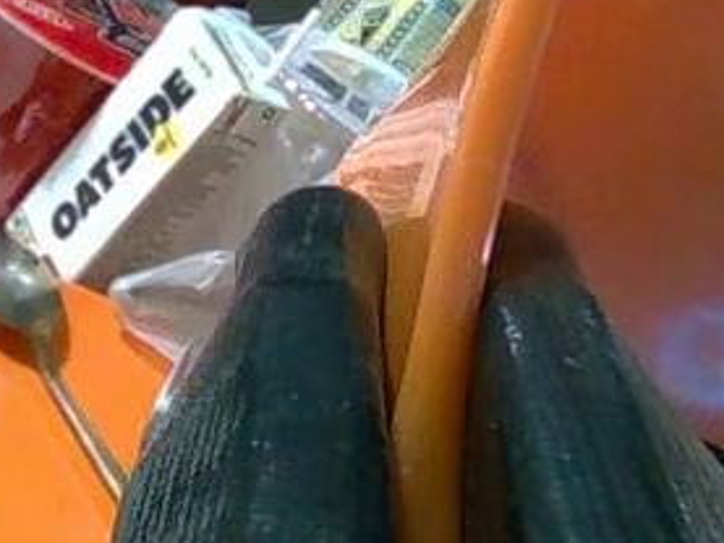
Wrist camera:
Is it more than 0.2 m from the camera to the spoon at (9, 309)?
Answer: yes
